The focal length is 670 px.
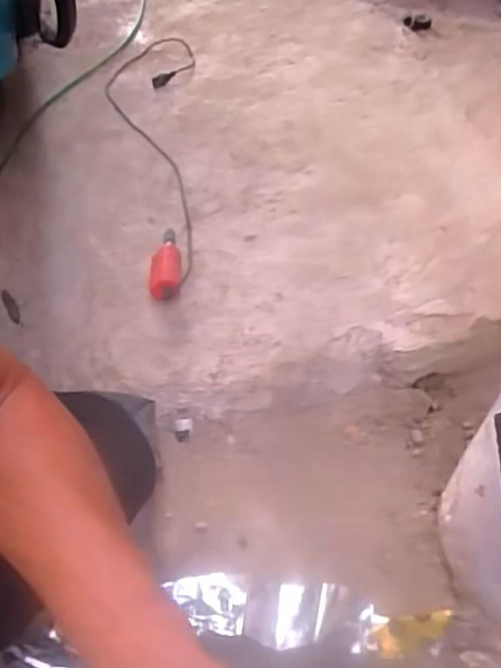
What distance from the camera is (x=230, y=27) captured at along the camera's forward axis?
63.62 inches

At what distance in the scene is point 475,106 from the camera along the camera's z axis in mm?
1323

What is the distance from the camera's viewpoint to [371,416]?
992mm

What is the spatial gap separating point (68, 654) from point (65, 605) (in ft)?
1.187

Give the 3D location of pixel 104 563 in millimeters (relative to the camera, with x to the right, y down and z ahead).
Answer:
(-90, 140, 403)

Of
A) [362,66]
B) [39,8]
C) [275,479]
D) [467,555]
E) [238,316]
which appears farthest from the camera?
[362,66]

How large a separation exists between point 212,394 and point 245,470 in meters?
0.113

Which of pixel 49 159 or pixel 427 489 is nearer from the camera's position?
pixel 427 489

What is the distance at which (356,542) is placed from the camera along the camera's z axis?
2.796ft

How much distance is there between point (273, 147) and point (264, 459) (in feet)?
2.076

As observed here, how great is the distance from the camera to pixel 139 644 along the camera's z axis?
0.382m

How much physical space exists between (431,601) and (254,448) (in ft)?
0.940

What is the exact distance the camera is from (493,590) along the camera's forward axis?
0.768 metres

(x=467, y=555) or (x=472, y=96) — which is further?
(x=472, y=96)

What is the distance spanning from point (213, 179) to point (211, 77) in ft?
1.252

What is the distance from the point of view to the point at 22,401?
439 mm

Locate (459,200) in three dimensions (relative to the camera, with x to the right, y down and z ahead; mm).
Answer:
(344, -222, 1135)

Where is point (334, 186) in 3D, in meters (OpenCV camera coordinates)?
(0.148, -0.264, 1.203)

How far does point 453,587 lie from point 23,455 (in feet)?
1.980

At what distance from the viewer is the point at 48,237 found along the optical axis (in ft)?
3.852

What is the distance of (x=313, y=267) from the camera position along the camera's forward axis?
3.516ft

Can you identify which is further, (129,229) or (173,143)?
(173,143)

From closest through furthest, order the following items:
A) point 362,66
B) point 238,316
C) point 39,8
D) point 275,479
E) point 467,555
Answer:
1. point 467,555
2. point 275,479
3. point 238,316
4. point 39,8
5. point 362,66
